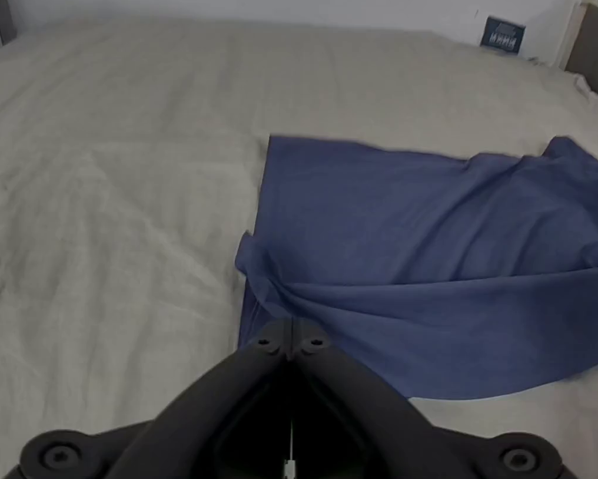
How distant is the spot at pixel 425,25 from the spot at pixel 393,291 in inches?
40.0 in.
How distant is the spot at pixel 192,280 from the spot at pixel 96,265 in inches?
3.9 in.
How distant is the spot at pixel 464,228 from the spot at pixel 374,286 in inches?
5.7 in.
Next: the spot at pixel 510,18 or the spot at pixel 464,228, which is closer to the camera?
The spot at pixel 464,228.
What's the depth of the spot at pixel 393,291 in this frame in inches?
11.6 in.
